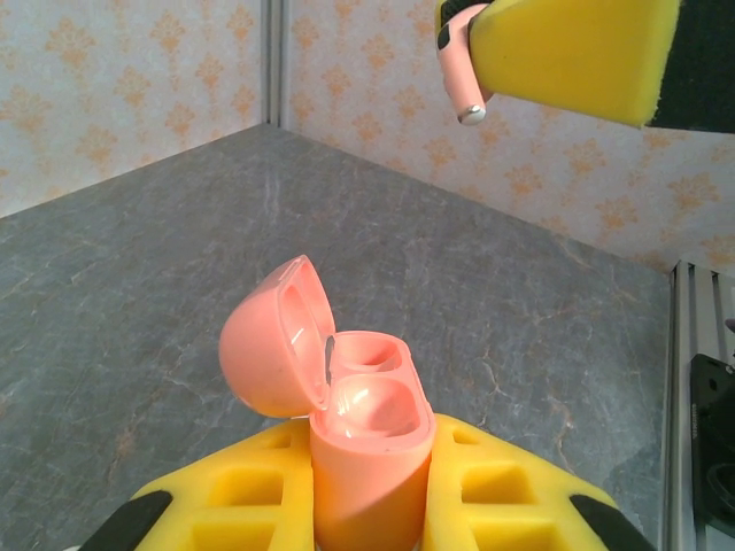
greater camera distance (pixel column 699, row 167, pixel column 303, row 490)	pixel column 699, row 167
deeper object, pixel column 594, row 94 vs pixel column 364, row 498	pixel column 594, row 94
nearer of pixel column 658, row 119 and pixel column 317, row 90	pixel column 658, row 119
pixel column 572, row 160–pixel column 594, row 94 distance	0.63 m
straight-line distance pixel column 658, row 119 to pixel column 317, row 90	0.79 m
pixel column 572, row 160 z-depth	0.65 m
